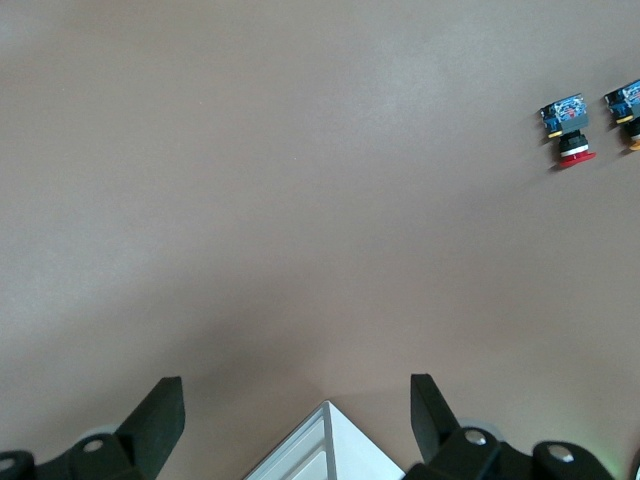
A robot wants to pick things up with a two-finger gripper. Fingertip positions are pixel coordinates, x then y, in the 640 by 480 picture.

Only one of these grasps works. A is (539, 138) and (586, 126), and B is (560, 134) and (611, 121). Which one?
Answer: A

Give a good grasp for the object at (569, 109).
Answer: [[531, 136], [594, 139]]

